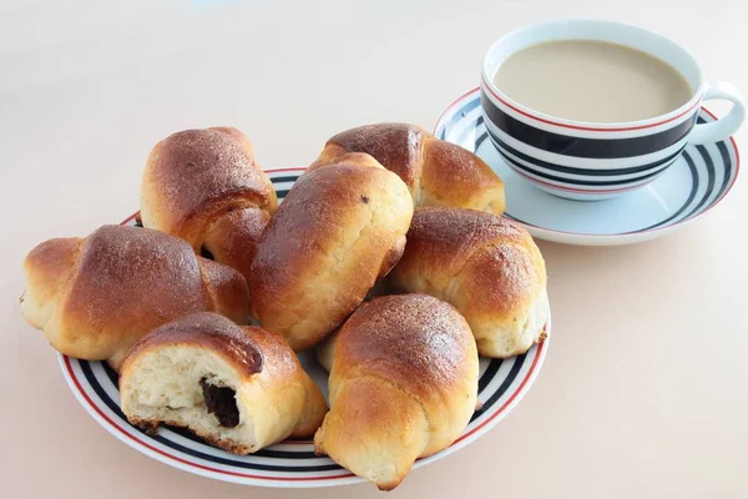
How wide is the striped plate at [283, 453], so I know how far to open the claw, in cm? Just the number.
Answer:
16.5
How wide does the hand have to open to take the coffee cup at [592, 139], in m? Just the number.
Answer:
0.086
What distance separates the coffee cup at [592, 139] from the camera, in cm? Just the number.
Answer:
65.1
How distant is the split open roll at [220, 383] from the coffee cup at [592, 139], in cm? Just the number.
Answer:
22.9
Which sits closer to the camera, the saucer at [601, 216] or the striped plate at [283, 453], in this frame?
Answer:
striped plate
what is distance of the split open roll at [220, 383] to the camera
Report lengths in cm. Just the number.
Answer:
52.6
